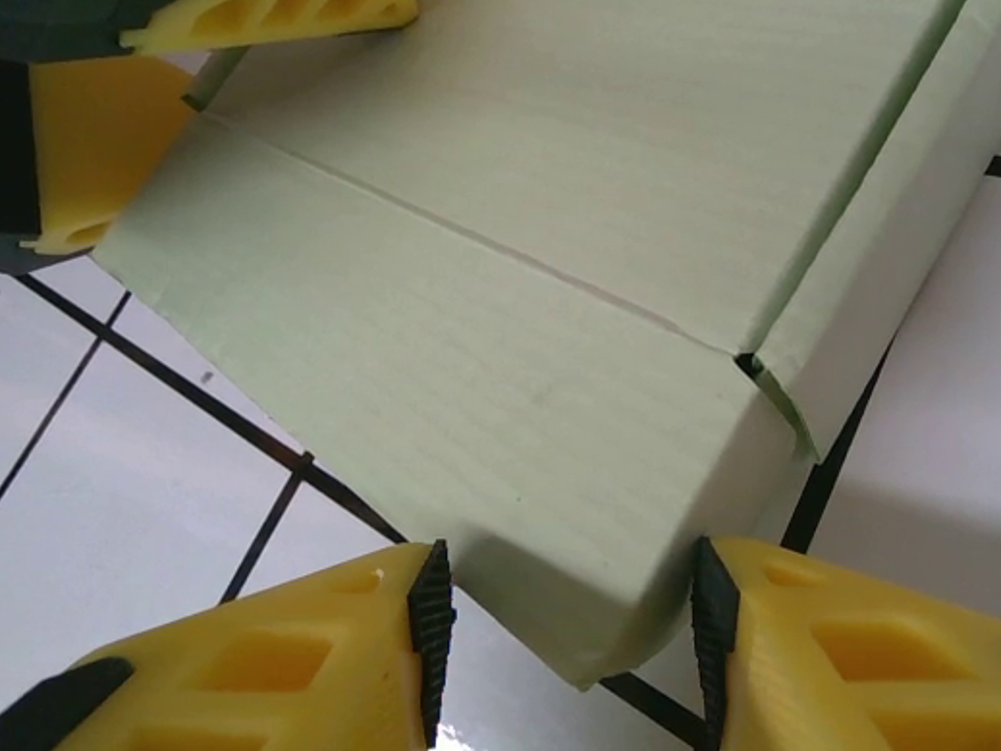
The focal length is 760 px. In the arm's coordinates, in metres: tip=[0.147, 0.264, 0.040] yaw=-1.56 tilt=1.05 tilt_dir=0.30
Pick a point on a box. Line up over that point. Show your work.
Box: pixel (685, 118)
Where the gripper would land: (571, 581)
Offset right in the picture ≈ 0.023 m
Offset up in the picture ≈ 0.060 m
Picture right, in the arm's axes = (cos(yaw), sin(yaw)) = (cos(-1.56), sin(-1.56)) = (0.011, -1.000)
Picture up, in the arm's axes = (-sin(yaw), cos(yaw)) = (1.000, 0.011)
Move = offset right × picture right + offset up × picture up = 0.023 × (0.011, -1.000) + 0.060 × (1.000, 0.011) = (0.060, -0.022) m
New position = tip + move = (0.147, 0.264) + (0.060, -0.022) = (0.207, 0.242) m
Length of the move = √(0.060² + (-0.022)²) = 0.064 m
Lined up already (within 0.02 m)? 0.064 ≥ 0.02, so no
